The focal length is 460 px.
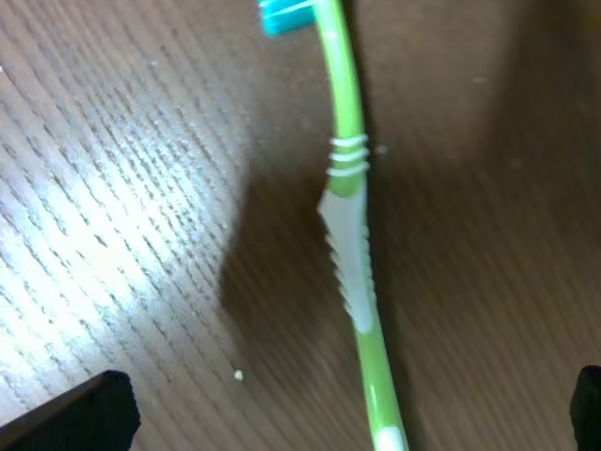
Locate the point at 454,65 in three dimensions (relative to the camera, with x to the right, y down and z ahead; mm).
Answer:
(39, -40, 111)

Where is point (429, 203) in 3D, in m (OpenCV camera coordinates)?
(0.035, -0.006, 0.120)

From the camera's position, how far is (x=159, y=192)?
12.3 centimetres

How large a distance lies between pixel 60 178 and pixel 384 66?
88 mm

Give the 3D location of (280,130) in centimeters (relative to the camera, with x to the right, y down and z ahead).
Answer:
(-0.5, -2.4, 11.7)

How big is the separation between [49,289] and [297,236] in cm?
7.0

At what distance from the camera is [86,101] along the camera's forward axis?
0.387 ft

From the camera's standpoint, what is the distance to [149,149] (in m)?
0.120

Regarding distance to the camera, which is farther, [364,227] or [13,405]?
[13,405]

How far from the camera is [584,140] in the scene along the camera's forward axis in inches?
4.48

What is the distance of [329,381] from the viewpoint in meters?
0.135

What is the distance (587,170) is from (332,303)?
0.079 metres

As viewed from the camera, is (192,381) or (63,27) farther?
(192,381)

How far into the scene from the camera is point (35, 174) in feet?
0.404

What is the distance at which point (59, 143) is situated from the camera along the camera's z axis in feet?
0.397

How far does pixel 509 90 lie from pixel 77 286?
127mm

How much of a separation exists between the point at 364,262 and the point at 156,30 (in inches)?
3.03

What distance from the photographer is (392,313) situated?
0.129 meters

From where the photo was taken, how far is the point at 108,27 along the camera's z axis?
113mm

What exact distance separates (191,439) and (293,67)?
113mm

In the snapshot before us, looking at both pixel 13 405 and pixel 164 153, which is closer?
pixel 164 153
